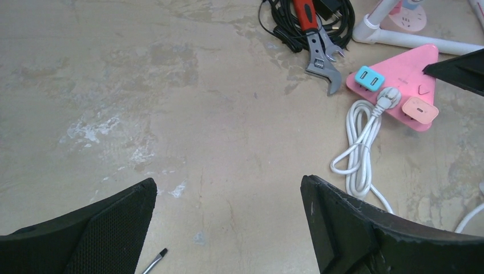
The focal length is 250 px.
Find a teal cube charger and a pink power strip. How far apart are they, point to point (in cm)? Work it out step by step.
Teal cube charger: pixel (368, 78), depth ≈ 39.8 cm
Pink power strip: pixel (400, 68), depth ≈ 38.9 cm
Offset across the image ≈ 4.9 cm
Depth offset = 39.8 - 38.9 = 0.9 cm
Straight-line distance = √(offset across the image² + depth offset²) = √(4.9² + 0.9²) = 5.0 cm
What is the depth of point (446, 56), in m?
0.532
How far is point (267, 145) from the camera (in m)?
0.385
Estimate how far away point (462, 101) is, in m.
0.504
